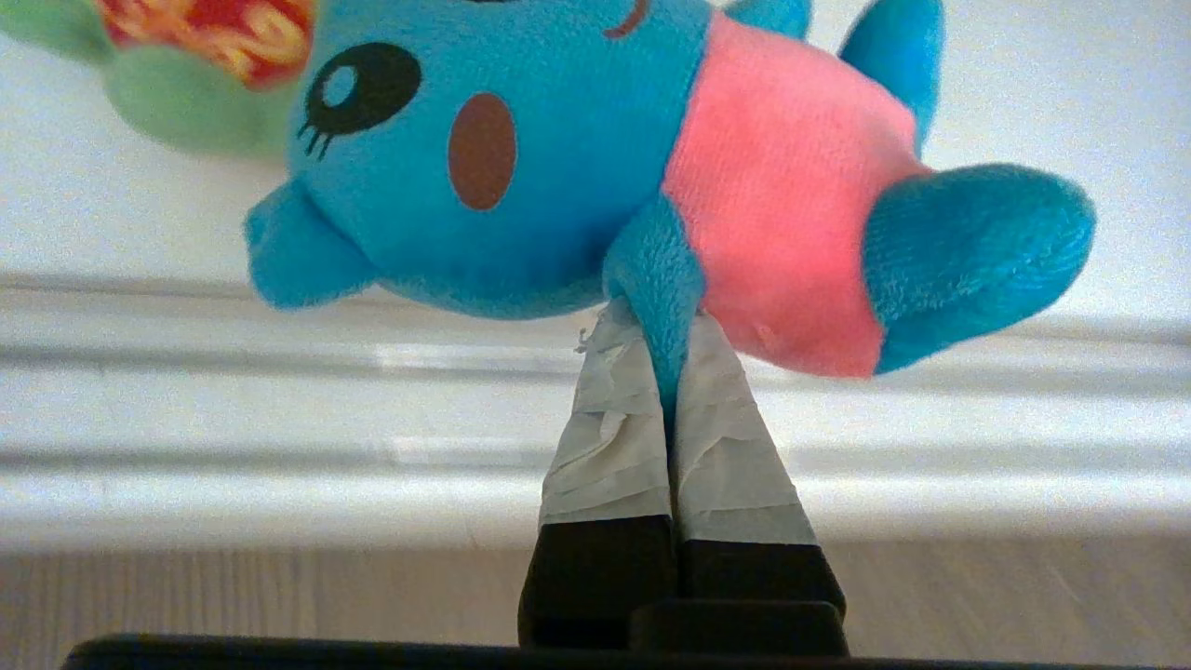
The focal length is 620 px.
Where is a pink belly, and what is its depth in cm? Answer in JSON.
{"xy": [796, 140], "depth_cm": 11.5}
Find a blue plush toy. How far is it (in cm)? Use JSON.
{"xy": [564, 154], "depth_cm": 11.5}
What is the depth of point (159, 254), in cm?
27.5
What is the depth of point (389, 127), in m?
0.119
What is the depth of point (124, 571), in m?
0.313
